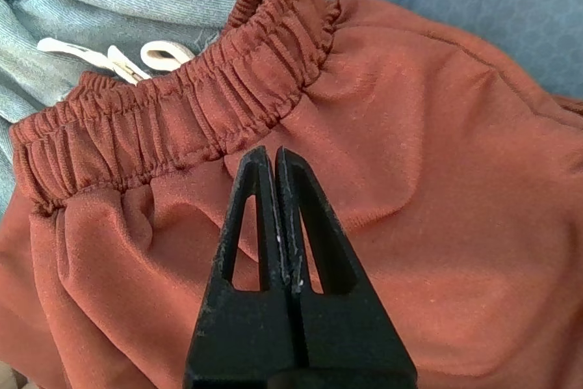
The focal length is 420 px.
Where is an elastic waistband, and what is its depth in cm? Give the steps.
Location: (125, 134)
Edges: (23, 192), (339, 9)
Span in pixels = sqrt((339 - 23)**2 + (192 - 9)**2) = 365 px
Real span ~ 15.0 cm
Depth = focal length * real span / span in pixels = 420 * 15.0 / 365 = 17.3 cm
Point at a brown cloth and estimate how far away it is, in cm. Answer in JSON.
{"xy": [486, 176], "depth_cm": 16.6}
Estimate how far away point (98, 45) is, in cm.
22.8
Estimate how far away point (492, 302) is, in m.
0.17
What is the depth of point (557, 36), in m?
0.17
